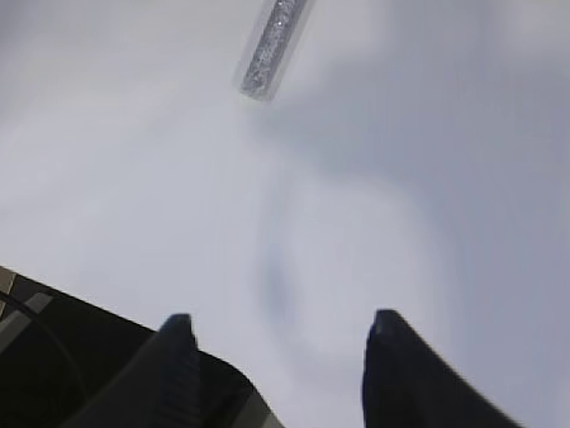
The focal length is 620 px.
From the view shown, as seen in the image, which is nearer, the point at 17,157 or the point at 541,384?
the point at 541,384

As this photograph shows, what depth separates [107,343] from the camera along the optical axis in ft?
2.085

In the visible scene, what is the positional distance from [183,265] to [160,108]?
9.1 cm

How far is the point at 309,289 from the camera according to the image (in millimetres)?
347

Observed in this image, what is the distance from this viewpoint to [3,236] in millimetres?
370

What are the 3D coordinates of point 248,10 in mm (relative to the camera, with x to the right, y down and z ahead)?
(-20, -115, 349)

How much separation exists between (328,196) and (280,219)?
30 mm

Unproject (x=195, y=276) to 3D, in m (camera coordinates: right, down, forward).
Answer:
(-0.051, 0.036, 0.355)

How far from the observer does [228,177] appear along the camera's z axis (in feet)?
1.156

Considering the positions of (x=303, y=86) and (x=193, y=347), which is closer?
(x=193, y=347)

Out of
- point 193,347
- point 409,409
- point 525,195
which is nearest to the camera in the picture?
point 409,409

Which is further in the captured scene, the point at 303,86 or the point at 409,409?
the point at 303,86

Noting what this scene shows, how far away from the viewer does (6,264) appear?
1.212 feet

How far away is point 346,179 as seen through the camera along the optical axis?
0.344m

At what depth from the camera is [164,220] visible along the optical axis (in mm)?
357

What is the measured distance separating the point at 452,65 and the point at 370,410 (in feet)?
0.857

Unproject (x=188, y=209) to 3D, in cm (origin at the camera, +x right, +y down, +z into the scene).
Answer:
(-5.6, -0.3, 35.5)

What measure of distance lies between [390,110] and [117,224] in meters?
0.169

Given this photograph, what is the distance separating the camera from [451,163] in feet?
1.103

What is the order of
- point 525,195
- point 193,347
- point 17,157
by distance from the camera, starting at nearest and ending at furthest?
point 193,347 < point 525,195 < point 17,157

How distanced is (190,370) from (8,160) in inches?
12.05

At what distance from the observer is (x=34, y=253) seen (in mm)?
367

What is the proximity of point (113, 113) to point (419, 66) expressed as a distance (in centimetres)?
17.6
